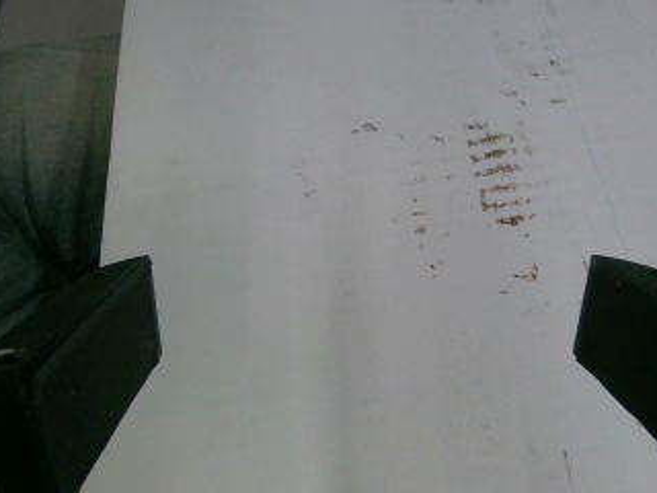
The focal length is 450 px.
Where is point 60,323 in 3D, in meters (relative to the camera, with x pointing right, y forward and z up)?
(-0.040, 0.067, -0.012)

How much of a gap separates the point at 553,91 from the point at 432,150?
0.315 feet

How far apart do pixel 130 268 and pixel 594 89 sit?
1.046ft

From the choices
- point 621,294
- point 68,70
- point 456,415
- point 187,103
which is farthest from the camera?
point 68,70

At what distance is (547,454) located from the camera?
0.727 feet

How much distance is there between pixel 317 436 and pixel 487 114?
0.723ft

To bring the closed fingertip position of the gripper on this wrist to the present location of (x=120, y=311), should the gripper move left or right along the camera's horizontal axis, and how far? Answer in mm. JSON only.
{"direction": "left", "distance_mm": 45}

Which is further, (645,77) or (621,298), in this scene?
(645,77)

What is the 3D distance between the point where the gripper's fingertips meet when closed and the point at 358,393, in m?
0.137

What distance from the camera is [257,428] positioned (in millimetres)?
224

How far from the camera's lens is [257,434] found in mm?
223

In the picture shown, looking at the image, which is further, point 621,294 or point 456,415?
point 456,415

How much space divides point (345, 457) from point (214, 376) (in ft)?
0.256

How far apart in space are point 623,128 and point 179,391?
31.1 centimetres

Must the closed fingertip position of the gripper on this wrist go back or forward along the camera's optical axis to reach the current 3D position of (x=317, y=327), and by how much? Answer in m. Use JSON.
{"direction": "forward", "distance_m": 0.129}

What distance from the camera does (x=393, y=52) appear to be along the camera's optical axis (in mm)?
303

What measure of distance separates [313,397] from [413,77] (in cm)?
21.2

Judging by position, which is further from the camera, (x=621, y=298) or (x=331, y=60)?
(x=331, y=60)

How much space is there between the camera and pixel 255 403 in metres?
0.228

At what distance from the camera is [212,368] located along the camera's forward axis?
9.21 inches

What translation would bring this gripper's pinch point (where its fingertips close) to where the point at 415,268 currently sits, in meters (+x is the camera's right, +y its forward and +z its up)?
(0.041, 0.141, -0.006)

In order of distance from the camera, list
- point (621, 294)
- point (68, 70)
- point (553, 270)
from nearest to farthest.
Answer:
point (621, 294) < point (553, 270) < point (68, 70)

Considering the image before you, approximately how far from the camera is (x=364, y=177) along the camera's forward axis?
0.272 m

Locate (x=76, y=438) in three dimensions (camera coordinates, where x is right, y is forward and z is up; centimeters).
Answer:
(-3.7, 6.6, -2.9)

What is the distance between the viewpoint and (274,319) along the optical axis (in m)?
0.243

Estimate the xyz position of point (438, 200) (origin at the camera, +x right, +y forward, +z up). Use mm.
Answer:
(66, 267, 28)

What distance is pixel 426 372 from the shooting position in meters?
0.234
